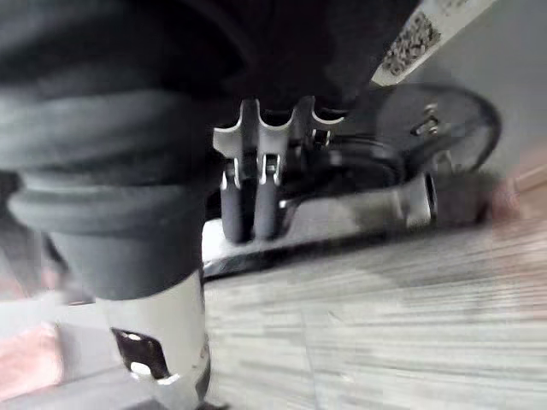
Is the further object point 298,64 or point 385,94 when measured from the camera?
point 385,94

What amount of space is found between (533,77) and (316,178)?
0.137 m

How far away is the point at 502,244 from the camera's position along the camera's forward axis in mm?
474

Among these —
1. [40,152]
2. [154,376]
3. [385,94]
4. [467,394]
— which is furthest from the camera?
[467,394]

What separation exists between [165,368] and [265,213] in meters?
0.062

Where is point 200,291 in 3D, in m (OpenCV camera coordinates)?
(-0.018, 0.022, 0.073)

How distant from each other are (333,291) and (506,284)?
35.9 centimetres

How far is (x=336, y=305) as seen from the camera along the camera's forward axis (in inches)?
27.64

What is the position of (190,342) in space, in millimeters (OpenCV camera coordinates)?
(-22, 37, 75)

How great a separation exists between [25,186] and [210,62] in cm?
3.8

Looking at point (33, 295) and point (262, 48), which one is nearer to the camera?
point (262, 48)

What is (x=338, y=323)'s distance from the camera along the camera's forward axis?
698 mm

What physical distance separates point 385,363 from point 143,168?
0.788 metres

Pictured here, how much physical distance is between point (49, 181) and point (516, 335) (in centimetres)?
68.5

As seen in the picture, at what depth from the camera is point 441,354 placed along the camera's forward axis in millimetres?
566

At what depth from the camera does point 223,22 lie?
39 mm

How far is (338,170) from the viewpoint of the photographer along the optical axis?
0.488 ft

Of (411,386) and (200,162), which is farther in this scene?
(411,386)

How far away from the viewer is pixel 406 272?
2.043 feet

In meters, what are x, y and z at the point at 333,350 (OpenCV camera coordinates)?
(0.181, 0.362, 0.688)

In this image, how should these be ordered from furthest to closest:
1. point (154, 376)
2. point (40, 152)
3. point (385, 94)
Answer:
point (385, 94) > point (154, 376) > point (40, 152)

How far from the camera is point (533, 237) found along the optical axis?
43.8cm

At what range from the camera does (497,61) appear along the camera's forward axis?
5.29 inches
